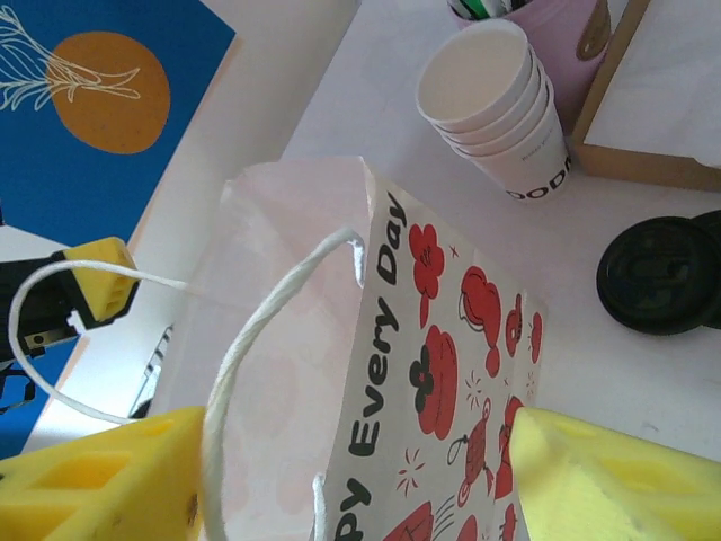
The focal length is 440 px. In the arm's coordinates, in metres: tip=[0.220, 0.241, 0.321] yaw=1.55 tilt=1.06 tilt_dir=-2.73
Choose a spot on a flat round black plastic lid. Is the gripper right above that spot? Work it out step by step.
Flat round black plastic lid: pixel (657, 274)
Spot straight below the gripper: (618, 467)
Error right in the picture ≈ 0.057 m
Error up in the picture ≈ 0.124 m
Picture right, in the arm's axes = (cos(yaw), sin(yaw)) = (cos(1.55), sin(1.55)) = (0.021, 1.000)
Picture up, in the arm's axes = (-sin(yaw), cos(yaw)) = (-1.000, 0.021)
Move = error right × picture right + error up × picture up = 0.057 × (0.021, 1.000) + 0.124 × (-1.000, 0.021) = (-0.123, 0.060) m
Goal = tip + move = (0.220, 0.241) + (-0.123, 0.060) = (0.097, 0.301) m
Distance to move = √((-0.123)² + 0.060²) = 0.137 m
Lined up (within 0.02 m)? 0.137 ≥ 0.02, so no
